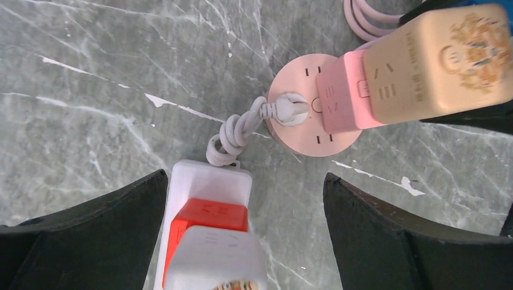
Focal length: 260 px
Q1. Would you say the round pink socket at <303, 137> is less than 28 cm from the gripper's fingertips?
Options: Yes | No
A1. Yes

